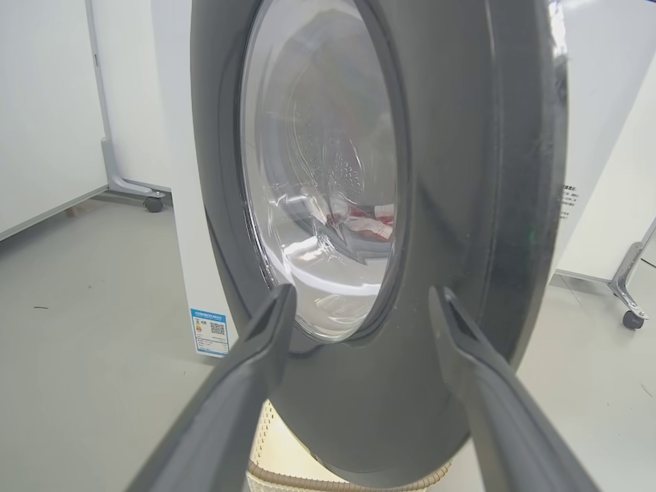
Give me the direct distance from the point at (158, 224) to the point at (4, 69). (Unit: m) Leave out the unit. 0.522
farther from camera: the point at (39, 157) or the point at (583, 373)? point at (39, 157)
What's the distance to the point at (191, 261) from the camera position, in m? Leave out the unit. 0.554
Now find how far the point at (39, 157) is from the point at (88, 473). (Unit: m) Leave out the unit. 0.832
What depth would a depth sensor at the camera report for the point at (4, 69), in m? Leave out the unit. 0.806
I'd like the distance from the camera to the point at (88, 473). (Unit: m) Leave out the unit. 0.488
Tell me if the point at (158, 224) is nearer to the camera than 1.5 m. yes
